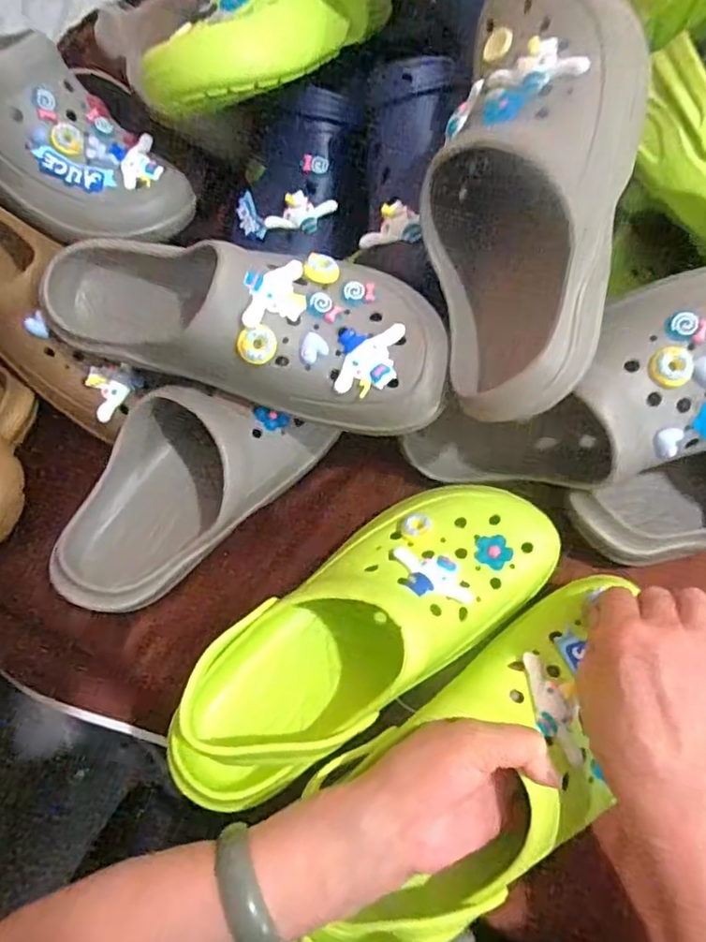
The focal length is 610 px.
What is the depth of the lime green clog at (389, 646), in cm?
39.8
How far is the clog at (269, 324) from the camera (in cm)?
39.4
